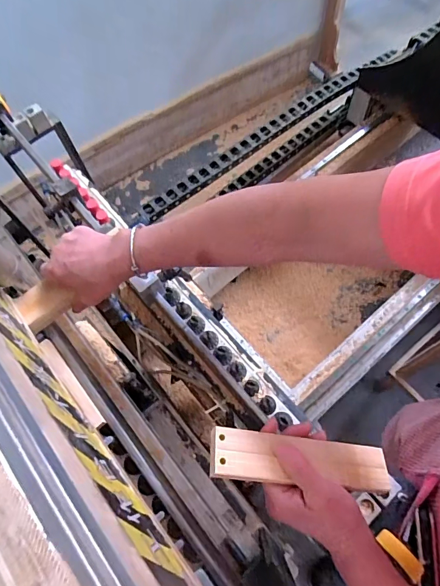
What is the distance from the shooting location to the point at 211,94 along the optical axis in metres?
1.535

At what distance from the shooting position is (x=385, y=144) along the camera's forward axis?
4.774ft

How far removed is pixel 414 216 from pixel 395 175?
1.42 inches

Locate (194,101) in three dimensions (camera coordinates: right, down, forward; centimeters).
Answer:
(-10.1, -74.9, 152.4)

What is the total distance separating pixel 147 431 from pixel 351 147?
4.031 feet

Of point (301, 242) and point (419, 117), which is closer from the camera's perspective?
point (301, 242)

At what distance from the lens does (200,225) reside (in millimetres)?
369

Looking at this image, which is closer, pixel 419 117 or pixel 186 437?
pixel 186 437

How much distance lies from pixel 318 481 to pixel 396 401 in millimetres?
1030

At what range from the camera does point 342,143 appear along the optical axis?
135.9 cm

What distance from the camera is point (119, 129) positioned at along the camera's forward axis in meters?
1.459

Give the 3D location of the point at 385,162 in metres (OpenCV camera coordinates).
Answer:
(0.671, -0.530, 1.586)

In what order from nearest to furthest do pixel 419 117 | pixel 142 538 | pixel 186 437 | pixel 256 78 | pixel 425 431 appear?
pixel 142 538, pixel 425 431, pixel 186 437, pixel 419 117, pixel 256 78

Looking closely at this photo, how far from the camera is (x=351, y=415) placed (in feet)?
4.174

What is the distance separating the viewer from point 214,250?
1.220 feet

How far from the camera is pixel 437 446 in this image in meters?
0.492

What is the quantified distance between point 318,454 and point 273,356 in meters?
0.984

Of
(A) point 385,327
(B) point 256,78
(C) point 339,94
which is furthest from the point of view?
(B) point 256,78

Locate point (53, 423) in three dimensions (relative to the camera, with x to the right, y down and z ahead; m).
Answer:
(-0.136, 0.107, 0.319)

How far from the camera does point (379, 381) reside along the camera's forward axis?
123.9 cm

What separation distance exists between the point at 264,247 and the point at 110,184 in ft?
4.760

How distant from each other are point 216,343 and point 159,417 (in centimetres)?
34.8

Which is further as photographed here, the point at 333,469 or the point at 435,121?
the point at 435,121
